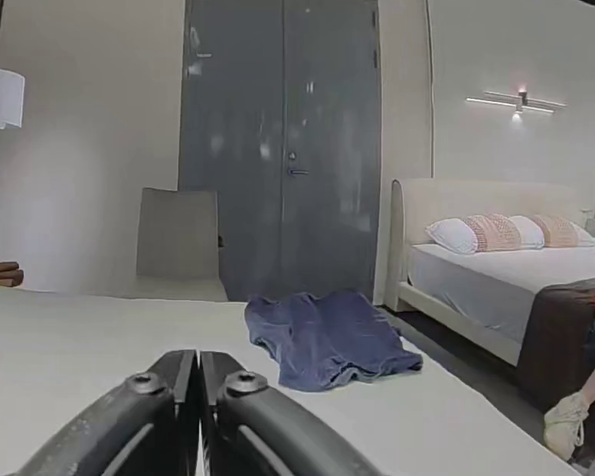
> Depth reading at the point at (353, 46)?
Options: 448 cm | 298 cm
298 cm
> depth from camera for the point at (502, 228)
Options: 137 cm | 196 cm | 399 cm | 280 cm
280 cm
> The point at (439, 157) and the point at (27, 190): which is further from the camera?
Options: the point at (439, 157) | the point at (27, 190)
the point at (439, 157)
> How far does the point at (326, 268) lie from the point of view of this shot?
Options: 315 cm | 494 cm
315 cm
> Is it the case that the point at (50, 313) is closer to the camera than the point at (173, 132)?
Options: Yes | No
Yes
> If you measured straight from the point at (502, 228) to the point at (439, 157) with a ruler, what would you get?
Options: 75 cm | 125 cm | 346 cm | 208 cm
75 cm
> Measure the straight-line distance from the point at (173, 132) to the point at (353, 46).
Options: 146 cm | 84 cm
146 cm
